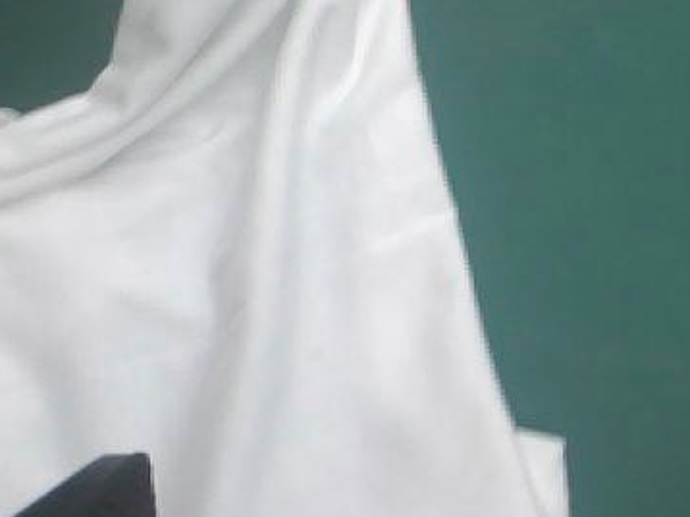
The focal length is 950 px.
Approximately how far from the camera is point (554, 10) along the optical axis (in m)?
0.30

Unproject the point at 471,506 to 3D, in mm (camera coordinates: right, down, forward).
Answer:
(39, 78, 294)

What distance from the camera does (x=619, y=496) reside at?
0.30 meters

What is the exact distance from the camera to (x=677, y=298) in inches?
11.79

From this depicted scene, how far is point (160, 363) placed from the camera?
296 mm

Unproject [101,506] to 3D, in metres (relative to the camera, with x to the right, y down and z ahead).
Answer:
(-0.026, 0.027, 0.106)

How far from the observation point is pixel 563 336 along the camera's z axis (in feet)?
0.98

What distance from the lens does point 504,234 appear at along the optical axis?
0.30 meters

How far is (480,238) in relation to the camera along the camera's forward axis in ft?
0.98

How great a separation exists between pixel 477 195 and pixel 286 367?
3.17 inches

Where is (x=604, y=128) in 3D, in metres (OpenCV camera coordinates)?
(0.084, -0.042, 0.303)

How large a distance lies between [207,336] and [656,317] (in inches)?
5.59

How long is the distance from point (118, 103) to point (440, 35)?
102mm

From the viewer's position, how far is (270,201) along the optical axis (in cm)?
29.8

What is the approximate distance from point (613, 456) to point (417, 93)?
13.1 cm

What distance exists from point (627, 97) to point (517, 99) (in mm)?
36

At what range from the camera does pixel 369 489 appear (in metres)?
0.29

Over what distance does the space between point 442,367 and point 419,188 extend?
2.24 inches
